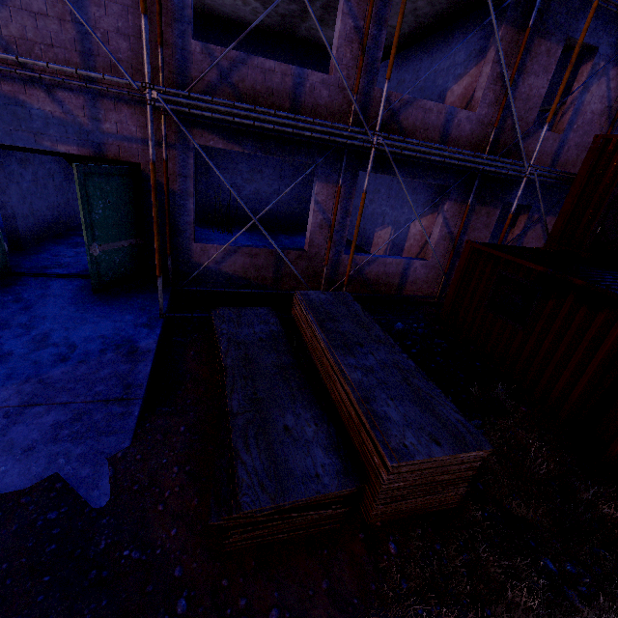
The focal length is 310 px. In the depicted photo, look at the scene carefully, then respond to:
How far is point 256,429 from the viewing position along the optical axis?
3.66m

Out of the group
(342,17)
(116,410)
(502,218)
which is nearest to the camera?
(116,410)

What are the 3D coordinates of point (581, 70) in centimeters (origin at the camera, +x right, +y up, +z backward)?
(750, 657, -850)

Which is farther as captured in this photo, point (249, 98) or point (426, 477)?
point (249, 98)

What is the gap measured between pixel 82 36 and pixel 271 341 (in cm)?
652

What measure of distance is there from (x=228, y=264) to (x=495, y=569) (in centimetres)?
746

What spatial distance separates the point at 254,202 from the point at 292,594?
1481cm

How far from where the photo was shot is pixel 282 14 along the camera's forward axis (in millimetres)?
10547

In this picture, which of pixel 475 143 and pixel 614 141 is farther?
pixel 475 143

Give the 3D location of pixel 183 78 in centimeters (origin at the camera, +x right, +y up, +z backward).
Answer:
(-252, 465, -623)

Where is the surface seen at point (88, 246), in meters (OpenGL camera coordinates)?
(-4.39, 1.24, -6.15)

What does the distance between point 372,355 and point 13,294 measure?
7.33 meters

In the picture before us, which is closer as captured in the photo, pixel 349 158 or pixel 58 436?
pixel 58 436

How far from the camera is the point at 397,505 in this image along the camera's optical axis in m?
3.34

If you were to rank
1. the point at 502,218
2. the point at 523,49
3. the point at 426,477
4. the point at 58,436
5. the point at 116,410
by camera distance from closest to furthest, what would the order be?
the point at 426,477 < the point at 58,436 < the point at 116,410 < the point at 523,49 < the point at 502,218

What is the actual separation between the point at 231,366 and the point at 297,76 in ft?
20.7

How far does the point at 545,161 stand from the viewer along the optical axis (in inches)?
362

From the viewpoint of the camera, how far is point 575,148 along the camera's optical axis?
30.3 ft

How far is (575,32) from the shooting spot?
7797mm

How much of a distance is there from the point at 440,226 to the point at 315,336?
20.5 feet

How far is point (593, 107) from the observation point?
29.0 feet

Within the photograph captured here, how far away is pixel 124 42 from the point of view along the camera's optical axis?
19.0ft

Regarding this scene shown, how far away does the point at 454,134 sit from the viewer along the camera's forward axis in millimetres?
8141
